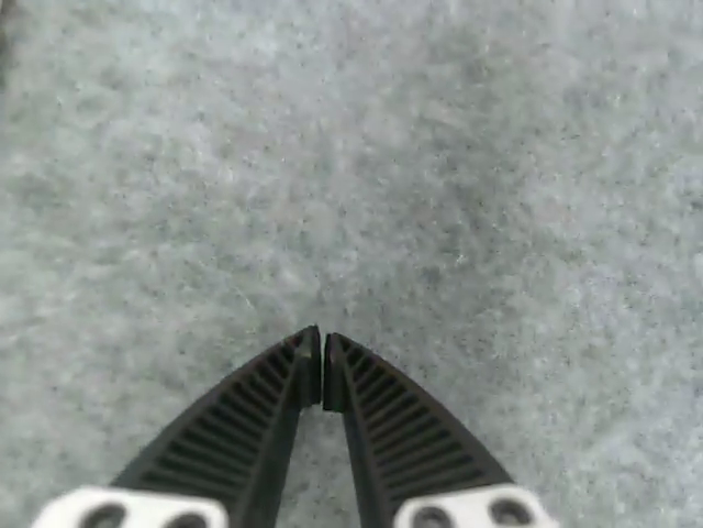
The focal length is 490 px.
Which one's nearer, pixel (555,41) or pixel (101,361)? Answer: pixel (101,361)
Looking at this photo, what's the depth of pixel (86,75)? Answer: 13.3 centimeters
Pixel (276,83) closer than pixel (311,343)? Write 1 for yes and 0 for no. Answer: 0
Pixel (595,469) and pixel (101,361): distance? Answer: 14.3 centimeters
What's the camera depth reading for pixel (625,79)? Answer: 16.6 centimeters
